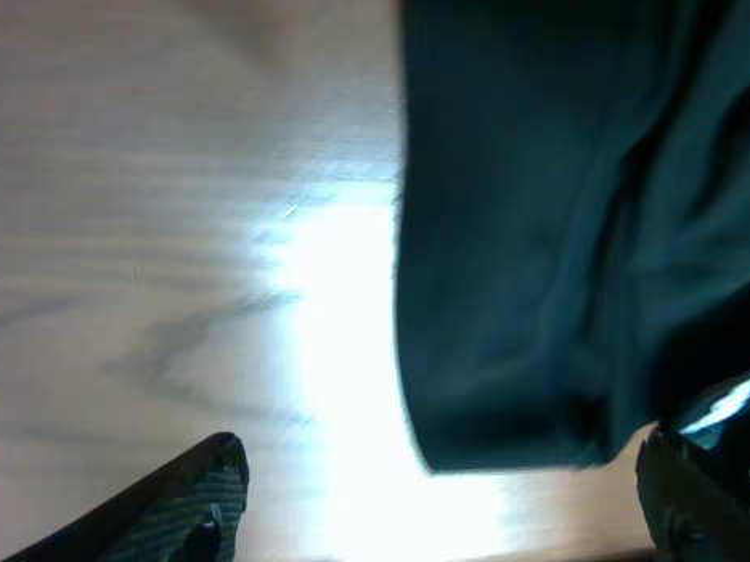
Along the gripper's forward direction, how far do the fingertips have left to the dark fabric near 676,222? Approximately 10.7 cm.
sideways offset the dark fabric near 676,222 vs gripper Best guess: 8.5 cm right.
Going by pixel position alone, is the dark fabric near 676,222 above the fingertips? Yes.
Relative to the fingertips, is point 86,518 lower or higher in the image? In the image, point 86,518 appears lower than the fingertips.
